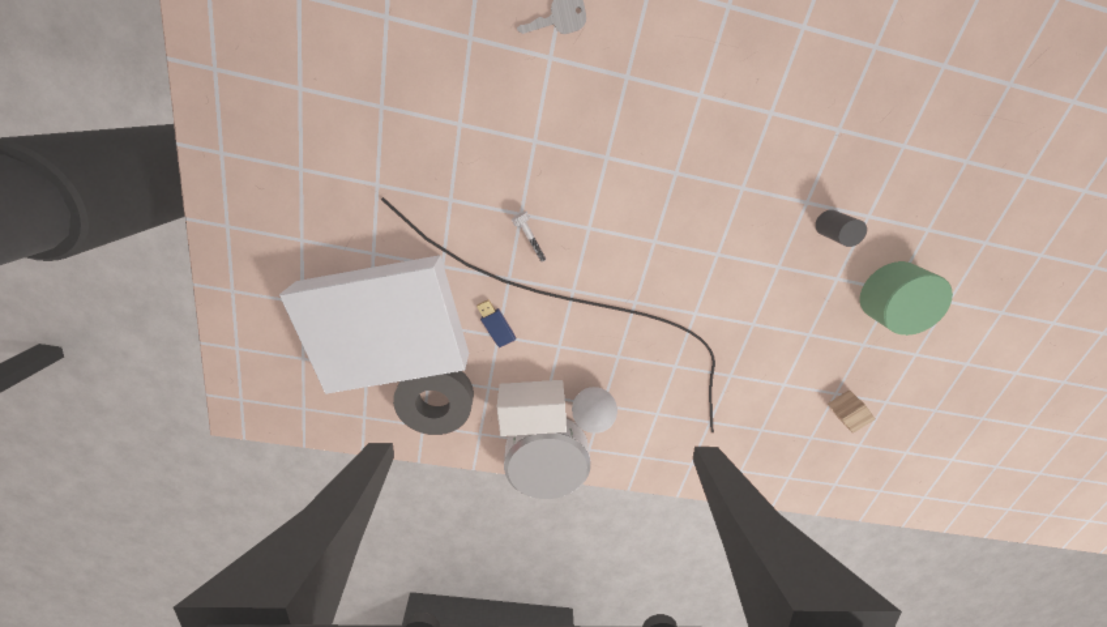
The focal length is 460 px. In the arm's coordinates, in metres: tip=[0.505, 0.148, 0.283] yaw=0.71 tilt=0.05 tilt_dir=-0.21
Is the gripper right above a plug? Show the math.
Plug: at (495, 324)
Spot straight below the gripper: (536, 210)
Error right in the picture ≈ -0.036 m
Error up in the picture ≈ -0.100 m
Picture right, in the arm's axes = (cos(yaw), sin(yaw)) = (cos(0.71), sin(0.71)) = (0.758, 0.652)
Picture up, in the arm's axes = (-sin(yaw), cos(yaw)) = (-0.652, 0.758)
Move = error right × picture right + error up × picture up = -0.036 × (0.758, 0.652) + (-0.100) × (-0.652, 0.758) = (0.038, -0.099) m
Target = tip + move = (0.505, 0.148) + (0.038, -0.099) = (0.543, 0.049) m
Distance to move = √(0.038² + (-0.099)²) = 0.106 m
Lined up (within 0.02 m)? 0.106 ≥ 0.02, so no
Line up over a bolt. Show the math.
Bolt: at (529, 234)
Spot straight below the gripper: (536, 210)
Error right in the picture ≈ -0.006 m
Error up in the picture ≈ -0.017 m
Picture right, in the arm's axes = (cos(yaw), sin(yaw)) = (cos(0.71), sin(0.71)) = (0.758, 0.652)
Picture up, in the arm's axes = (-sin(yaw), cos(yaw)) = (-0.652, 0.758)
Move = error right × picture right + error up × picture up = -0.006 × (0.758, 0.652) + (-0.017) × (-0.652, 0.758) = (0.007, -0.017) m
Target = tip + move = (0.505, 0.148) + (0.007, -0.017) = (0.512, 0.131) m
Distance to move = √(0.007² + (-0.017)²) = 0.018 m
Lined up to begin with (within 0.02 m)? 0.018 < 0.02, so yes
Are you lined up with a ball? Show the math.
Ball: at (594, 409)
Spot straight below the gripper: (536, 210)
Error right in the picture ≈ 0.053 m
Error up in the picture ≈ -0.170 m
Picture right, in the arm's axes = (cos(yaw), sin(yaw)) = (cos(0.71), sin(0.71)) = (0.758, 0.652)
Picture up, in the arm's axes = (-sin(yaw), cos(yaw)) = (-0.652, 0.758)
Move = error right × picture right + error up × picture up = 0.053 × (0.758, 0.652) + (-0.170) × (-0.652, 0.758) = (0.151, -0.094) m
Target = tip + move = (0.505, 0.148) + (0.151, -0.094) = (0.656, 0.054) m
Distance to move = √(0.151² + (-0.094)²) = 0.178 m
Lined up (within 0.02 m)? 0.178 ≥ 0.02, so no
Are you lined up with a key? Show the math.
Key: at (560, 17)
Spot straight below the gripper: (536, 210)
Error right in the picture ≈ 0.016 m
Error up in the picture ≈ 0.134 m
Picture right, in the arm's axes = (cos(yaw), sin(yaw)) = (cos(0.71), sin(0.71)) = (0.758, 0.652)
Picture up, in the arm's axes = (-sin(yaw), cos(yaw)) = (-0.652, 0.758)
Move = error right × picture right + error up × picture up = 0.016 × (0.758, 0.652) + 0.134 × (-0.652, 0.758) = (-0.075, 0.112) m
Target = tip + move = (0.505, 0.148) + (-0.075, 0.112) = (0.430, 0.260) m
Distance to move = √((-0.075)² + 0.112²) = 0.135 m
Lined up (within 0.02 m)? 0.135 ≥ 0.02, so no
